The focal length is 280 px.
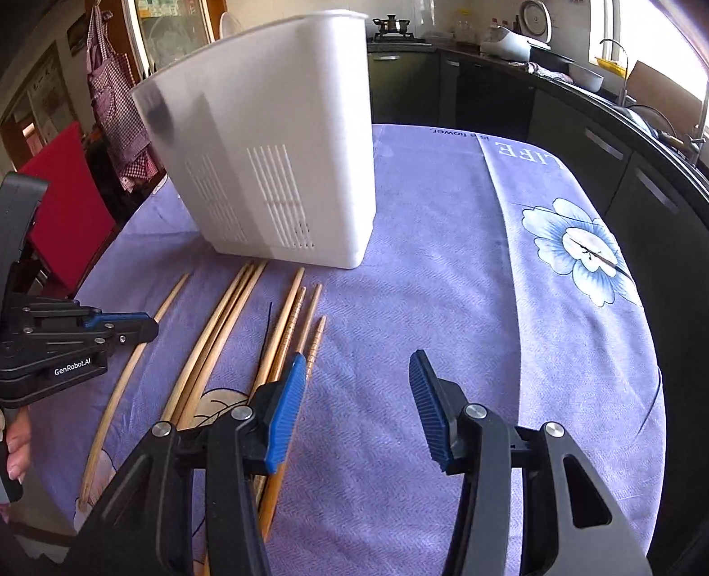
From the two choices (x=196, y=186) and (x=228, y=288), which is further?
(x=228, y=288)

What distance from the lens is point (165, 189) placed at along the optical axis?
326mm

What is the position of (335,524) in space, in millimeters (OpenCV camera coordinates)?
(-9, 113, 96)

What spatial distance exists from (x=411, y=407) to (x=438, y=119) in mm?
1726

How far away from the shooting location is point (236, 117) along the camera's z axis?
107 millimetres

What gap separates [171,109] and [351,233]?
13.3 cm

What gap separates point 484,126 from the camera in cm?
91.6

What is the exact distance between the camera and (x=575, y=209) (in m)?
0.22

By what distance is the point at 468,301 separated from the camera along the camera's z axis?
16.6cm

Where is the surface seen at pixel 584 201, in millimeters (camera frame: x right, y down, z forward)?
(265, -102, 227)

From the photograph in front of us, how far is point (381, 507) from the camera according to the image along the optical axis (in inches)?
3.97

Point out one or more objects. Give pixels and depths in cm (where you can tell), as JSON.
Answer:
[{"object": "holder", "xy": [283, 145], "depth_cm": 11.8}, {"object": "sink", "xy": [634, 115]}, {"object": "dark chopsticks", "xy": [293, 324], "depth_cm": 16.4}]

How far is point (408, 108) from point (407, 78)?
0.20m

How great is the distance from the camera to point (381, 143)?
0.31 m

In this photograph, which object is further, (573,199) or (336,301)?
(573,199)

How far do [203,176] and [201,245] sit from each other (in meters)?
0.10

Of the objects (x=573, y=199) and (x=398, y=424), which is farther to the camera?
(x=573, y=199)

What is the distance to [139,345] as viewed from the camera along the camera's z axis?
0.16 meters
